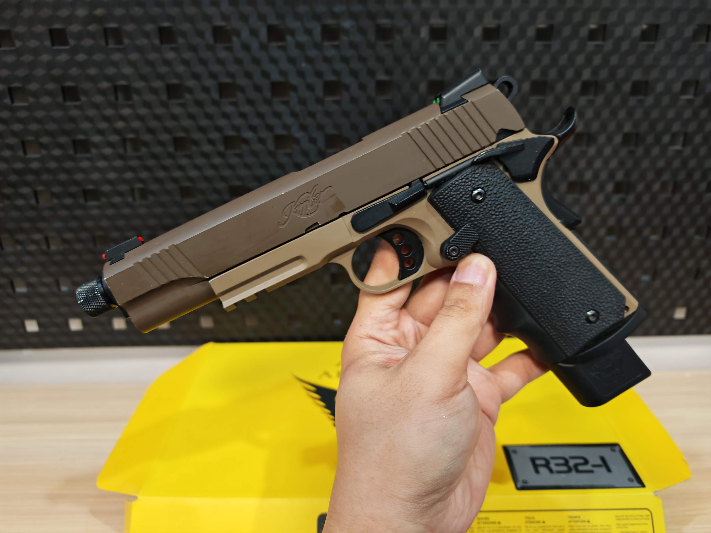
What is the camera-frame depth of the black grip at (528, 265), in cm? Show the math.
Edges: (436, 188), (633, 386)
Physical span across the view ≈ 13.5 cm
Apparent span = √((633 - 436)² + (386 - 188)²) = 279 px
Focal length ≈ 490 px
Depth = focal length · physical span / apparent span = 490 · 13.5 / 279 = 23.7 cm
